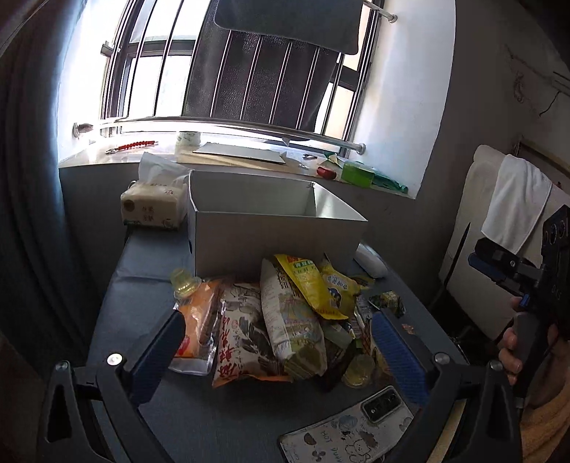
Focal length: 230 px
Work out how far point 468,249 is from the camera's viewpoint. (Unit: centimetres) 62.2 centimetres
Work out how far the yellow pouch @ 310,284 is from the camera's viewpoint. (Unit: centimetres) 27.2 centimetres
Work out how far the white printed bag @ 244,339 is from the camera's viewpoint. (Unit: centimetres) 20.6 centimetres
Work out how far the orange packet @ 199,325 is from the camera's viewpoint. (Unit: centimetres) 21.8 centimetres
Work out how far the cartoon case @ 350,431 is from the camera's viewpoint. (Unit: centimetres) 15.5 centimetres
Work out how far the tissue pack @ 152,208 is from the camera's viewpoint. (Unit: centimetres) 38.9 centimetres
